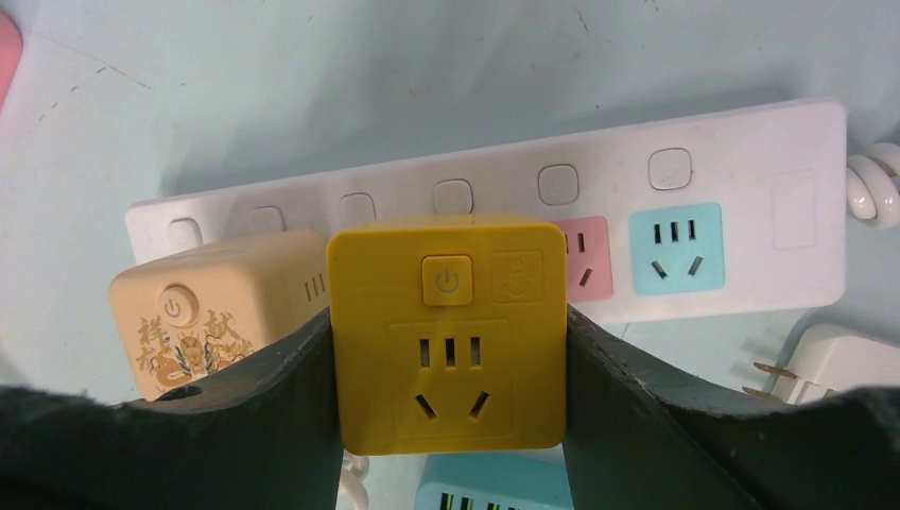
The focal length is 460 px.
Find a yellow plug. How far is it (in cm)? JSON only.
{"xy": [448, 282], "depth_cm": 11.0}
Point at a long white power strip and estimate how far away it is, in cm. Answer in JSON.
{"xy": [695, 202], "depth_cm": 17.3}
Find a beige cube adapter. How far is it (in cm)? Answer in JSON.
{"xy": [217, 300], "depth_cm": 14.3}
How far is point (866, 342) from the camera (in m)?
0.19
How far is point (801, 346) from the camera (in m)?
0.20
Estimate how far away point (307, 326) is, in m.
0.12
